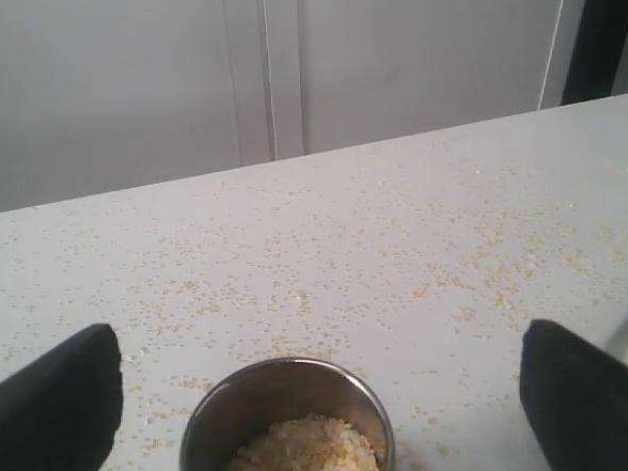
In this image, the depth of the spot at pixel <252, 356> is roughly twelve inches.
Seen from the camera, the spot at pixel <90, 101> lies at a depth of thirty-one inches.
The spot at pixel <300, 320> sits thirteen inches from the camera.
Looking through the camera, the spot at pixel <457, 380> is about eleven inches away.
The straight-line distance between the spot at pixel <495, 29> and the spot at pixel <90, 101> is twenty-nine inches.
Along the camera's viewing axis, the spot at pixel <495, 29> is thirty-nine inches out.
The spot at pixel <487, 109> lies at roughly forty-three inches from the camera.
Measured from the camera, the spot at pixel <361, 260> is fourteen inches away.
